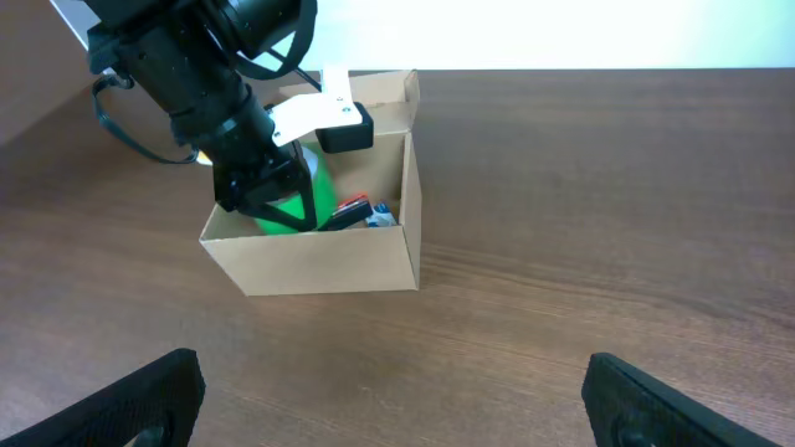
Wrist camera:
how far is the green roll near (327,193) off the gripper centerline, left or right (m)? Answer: Around 0.07 meters to the left.
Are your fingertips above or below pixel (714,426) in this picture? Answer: The fingertips appear above pixel (714,426) in the picture.
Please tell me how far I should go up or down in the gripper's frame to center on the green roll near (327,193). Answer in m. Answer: Move 0.07 meters down.
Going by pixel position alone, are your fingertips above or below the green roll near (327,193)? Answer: In the frame, the fingertips are below the green roll near (327,193).
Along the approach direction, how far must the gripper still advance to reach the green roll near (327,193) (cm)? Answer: Roughly 32 centimeters ahead of the tips.
